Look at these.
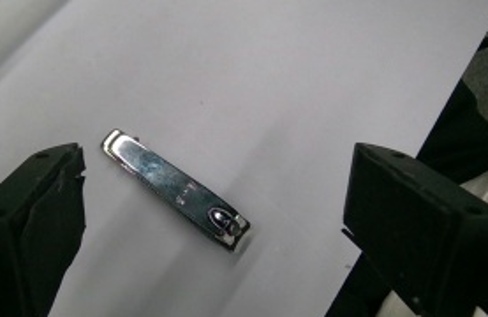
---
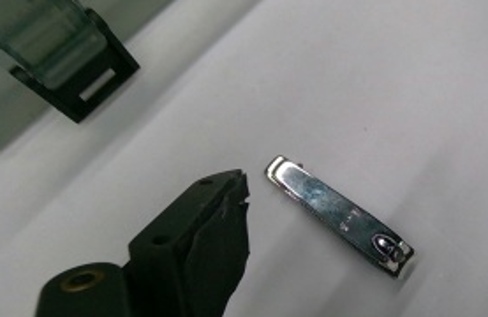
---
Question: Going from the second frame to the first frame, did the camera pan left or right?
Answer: right

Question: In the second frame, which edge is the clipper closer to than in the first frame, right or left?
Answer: right

